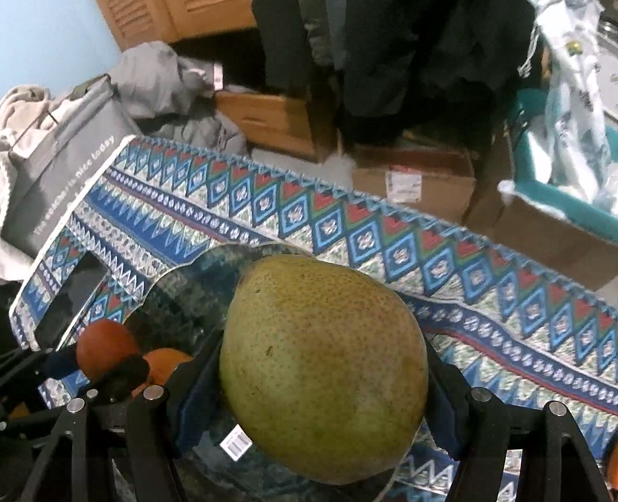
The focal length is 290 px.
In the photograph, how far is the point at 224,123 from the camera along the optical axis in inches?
31.04

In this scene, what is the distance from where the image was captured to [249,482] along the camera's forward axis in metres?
0.169

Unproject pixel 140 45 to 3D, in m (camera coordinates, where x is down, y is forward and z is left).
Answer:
(-0.563, 0.539, 0.462)

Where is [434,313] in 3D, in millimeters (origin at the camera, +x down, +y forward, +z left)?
(47, 201, -94)

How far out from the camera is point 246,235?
0.939 feet

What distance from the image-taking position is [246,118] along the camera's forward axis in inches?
30.59

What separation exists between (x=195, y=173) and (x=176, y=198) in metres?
0.040

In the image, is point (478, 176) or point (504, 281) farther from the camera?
point (478, 176)

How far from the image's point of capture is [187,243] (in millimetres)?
301

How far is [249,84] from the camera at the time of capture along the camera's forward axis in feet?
2.445

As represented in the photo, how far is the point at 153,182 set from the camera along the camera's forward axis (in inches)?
14.18

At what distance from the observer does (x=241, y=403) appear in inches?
3.20

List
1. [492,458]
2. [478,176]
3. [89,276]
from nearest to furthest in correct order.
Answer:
1. [492,458]
2. [89,276]
3. [478,176]

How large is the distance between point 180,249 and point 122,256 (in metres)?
0.095

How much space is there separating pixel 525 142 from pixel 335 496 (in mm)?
465

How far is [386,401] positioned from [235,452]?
18.0 centimetres

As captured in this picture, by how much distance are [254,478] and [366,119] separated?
27.56 inches

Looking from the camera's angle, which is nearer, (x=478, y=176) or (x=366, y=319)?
(x=366, y=319)

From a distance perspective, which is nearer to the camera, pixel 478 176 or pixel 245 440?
pixel 245 440

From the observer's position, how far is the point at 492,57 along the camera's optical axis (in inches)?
11.82

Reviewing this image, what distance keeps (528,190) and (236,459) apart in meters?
0.443

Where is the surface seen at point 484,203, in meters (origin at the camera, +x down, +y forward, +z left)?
(-0.090, 0.456, -0.320)

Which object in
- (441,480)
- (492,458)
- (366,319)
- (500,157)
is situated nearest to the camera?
(492,458)
